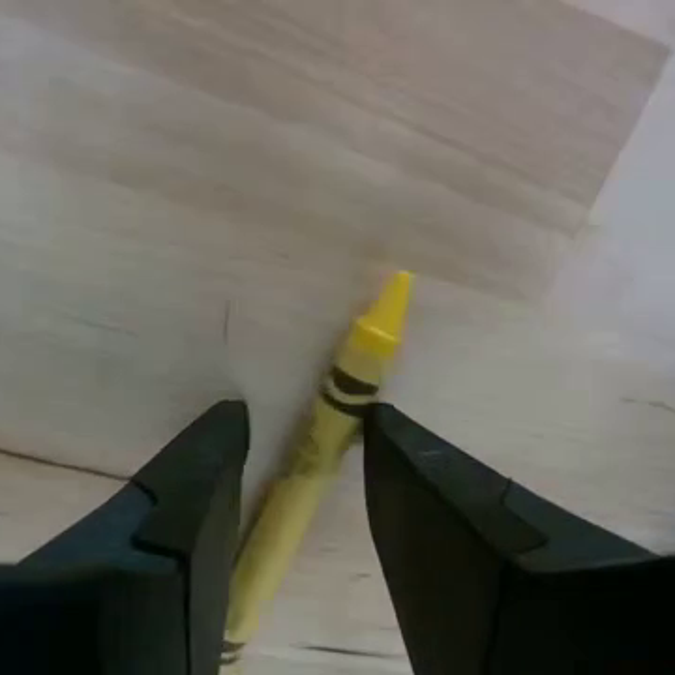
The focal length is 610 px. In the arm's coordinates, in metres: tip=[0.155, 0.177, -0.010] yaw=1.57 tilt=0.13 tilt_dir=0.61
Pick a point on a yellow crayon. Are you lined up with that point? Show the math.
Yellow crayon: pixel (357, 357)
Going straight down, the gripper lands at: (314, 438)
Error right in the image ≈ 0.005 m
Error up in the image ≈ 0.018 m
Image right, in the arm's axes = (cos(yaw), sin(yaw)) = (cos(1.57), sin(1.57)) = (0.001, 1.000)
Image up, in the arm's axes = (-sin(yaw), cos(yaw)) = (-1.000, 0.001)
Move = error right × image right + error up × image up = 0.005 × (0.001, 1.000) + 0.018 × (-1.000, 0.001) = (-0.018, 0.005) m
New position = tip + move = (0.155, 0.177) + (-0.018, 0.005) = (0.137, 0.182) m
Length of the move = √((-0.018)² + 0.005²) = 0.019 m
Lined up (within 0.02 m)? 0.019 < 0.02, so yes
